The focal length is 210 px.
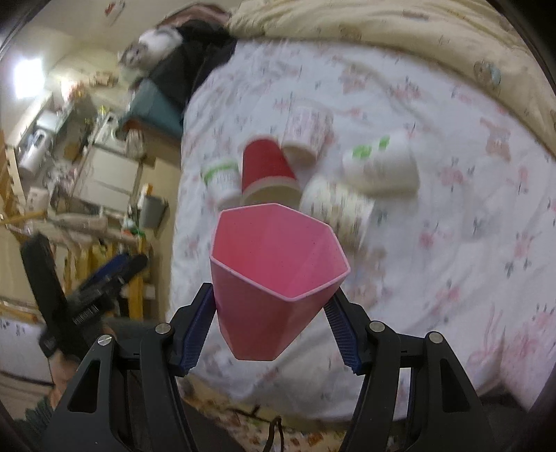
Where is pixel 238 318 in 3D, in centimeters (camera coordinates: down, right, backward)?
(4.1, -1.5, -9.5)

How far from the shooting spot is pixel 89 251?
1.253 m

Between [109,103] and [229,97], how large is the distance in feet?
9.090

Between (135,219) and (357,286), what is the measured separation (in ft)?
7.749

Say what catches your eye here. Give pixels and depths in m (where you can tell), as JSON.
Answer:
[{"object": "floral bedsheet", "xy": [452, 226], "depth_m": 0.172}, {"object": "faceted pink plastic cup", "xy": [275, 275]}]

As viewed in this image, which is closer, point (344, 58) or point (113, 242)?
point (344, 58)

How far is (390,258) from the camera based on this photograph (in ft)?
0.693

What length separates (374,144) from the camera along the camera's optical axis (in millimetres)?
198

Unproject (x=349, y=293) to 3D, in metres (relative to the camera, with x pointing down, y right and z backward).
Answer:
(0.071, 0.091, -0.226)

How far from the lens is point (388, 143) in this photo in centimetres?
18.4

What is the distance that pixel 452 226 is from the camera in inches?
6.76

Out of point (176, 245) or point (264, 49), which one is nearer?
point (176, 245)

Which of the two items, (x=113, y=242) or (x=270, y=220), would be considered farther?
(x=113, y=242)

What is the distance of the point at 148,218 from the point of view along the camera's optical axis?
1.491m

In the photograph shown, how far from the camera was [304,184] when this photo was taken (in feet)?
0.989

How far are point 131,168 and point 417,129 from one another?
9.617ft

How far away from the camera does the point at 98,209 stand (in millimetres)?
1852

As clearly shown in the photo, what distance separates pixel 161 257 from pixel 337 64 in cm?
158.8
